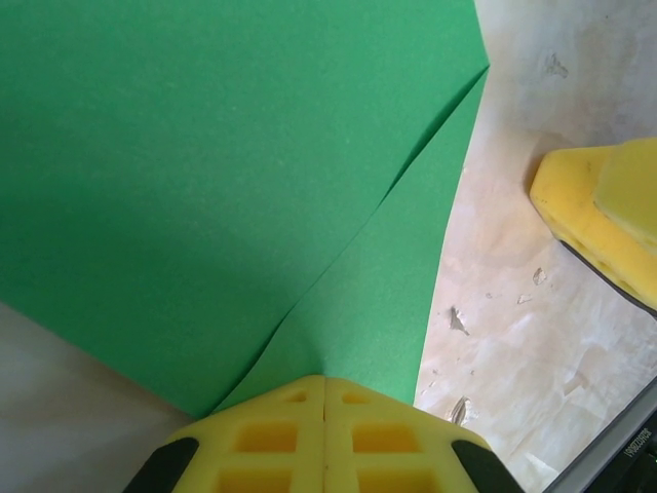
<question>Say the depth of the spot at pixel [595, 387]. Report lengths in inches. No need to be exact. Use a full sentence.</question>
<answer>The distance from the camera to the spot at pixel [595, 387] is 9 in.</answer>
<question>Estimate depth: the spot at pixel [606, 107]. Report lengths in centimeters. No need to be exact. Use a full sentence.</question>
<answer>The distance from the camera to the spot at pixel [606, 107] is 14 cm.</answer>
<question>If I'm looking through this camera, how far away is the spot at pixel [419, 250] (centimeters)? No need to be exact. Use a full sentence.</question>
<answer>From where the picture was taken, the spot at pixel [419, 250] is about 10 cm away.</answer>
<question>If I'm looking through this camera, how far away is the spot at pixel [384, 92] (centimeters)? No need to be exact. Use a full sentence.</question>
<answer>The spot at pixel [384, 92] lies at roughly 8 cm from the camera.</answer>
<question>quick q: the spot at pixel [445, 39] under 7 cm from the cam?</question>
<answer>no</answer>
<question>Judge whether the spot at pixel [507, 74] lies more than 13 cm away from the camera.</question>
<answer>no</answer>
